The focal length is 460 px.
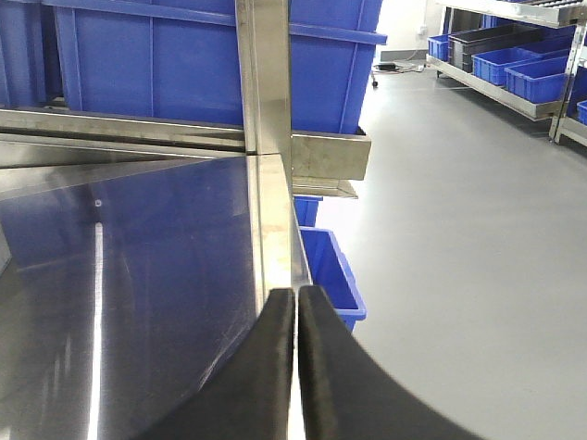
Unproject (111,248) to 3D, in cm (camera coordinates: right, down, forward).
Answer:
(-16.8, 2.6, 42.6)

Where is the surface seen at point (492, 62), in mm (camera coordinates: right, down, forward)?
(1540, -1225, 3557)

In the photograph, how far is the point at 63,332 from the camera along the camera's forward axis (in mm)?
325

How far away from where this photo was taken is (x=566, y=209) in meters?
2.134

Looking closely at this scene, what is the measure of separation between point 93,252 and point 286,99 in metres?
0.319

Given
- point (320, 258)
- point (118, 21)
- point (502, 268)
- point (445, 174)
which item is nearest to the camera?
point (118, 21)

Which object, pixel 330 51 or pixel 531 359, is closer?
pixel 330 51

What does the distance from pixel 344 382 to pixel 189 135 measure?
2.076 ft

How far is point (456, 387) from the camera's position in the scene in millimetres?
1259

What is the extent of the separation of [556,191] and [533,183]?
4.53 inches

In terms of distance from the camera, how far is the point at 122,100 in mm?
686

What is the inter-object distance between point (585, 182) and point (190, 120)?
2379 mm

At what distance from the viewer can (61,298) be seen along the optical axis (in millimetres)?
359

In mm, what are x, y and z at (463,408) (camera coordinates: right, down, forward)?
(435, 481, 1203)

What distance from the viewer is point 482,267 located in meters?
1.743

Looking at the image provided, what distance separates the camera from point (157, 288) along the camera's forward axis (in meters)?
0.371

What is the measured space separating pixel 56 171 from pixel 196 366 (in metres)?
0.417

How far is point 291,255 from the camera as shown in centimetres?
41.3

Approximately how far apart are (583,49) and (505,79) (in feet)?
2.093

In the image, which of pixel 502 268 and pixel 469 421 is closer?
pixel 469 421

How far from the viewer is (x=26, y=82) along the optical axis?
26.04 inches

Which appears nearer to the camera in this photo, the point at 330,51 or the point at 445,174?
the point at 330,51

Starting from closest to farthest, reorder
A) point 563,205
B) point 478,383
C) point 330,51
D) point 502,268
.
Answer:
point 330,51 < point 478,383 < point 502,268 < point 563,205
